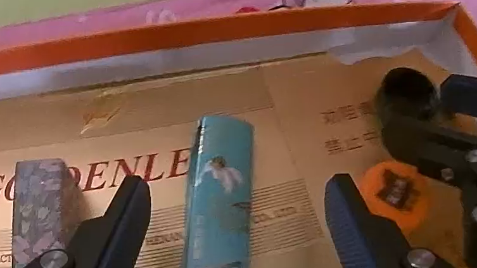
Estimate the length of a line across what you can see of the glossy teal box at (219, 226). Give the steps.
Physical size ≈ 2.2 cm
Opposite edges: (184, 224), (250, 228)
Apparent size = √((250 − 184)² + (228 − 224)²) = 66 px
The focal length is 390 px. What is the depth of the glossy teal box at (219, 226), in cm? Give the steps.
Distance = focal length × physical size ÷ apparent size = 390 × 2.2 ÷ 66 = 13.0 cm
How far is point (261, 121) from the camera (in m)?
0.162
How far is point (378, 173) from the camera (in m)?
0.138
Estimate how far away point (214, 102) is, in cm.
16.4
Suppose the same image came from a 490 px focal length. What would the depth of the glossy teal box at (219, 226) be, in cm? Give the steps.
Distance = focal length × physical size ÷ apparent size = 490 × 2.2 ÷ 66 = 16.3 cm
